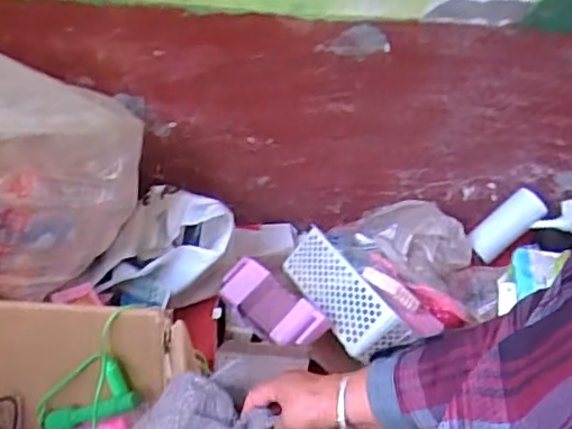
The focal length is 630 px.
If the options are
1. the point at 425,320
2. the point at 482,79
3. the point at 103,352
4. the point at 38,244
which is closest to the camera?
the point at 103,352

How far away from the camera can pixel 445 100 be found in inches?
50.36

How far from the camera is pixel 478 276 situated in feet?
4.162

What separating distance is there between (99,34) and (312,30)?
39.3cm

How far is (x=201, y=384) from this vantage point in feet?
2.131

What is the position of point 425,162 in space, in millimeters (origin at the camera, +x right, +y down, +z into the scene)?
(300, -113, 1365)

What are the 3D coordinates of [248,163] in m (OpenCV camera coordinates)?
(-0.078, -0.107, 1.321)

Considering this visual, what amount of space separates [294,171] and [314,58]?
25.9cm

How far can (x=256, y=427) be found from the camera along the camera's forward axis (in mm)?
621

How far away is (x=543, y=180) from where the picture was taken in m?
1.426

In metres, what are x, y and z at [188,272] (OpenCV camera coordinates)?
(-0.170, 0.100, 1.093)

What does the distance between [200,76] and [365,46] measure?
0.316 meters

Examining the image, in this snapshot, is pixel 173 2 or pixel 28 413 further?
pixel 173 2

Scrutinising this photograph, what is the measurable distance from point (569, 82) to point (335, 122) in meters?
0.479

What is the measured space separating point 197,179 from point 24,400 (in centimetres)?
60.5

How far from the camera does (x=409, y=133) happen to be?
1319mm

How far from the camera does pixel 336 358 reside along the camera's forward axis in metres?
0.997

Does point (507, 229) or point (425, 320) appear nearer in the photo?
point (425, 320)

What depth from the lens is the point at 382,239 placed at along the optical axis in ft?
4.066

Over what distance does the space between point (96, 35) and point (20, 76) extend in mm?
319

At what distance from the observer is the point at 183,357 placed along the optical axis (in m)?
0.776

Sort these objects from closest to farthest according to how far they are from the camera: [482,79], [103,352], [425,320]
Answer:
[103,352], [425,320], [482,79]

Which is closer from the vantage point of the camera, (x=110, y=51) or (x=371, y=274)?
(x=371, y=274)
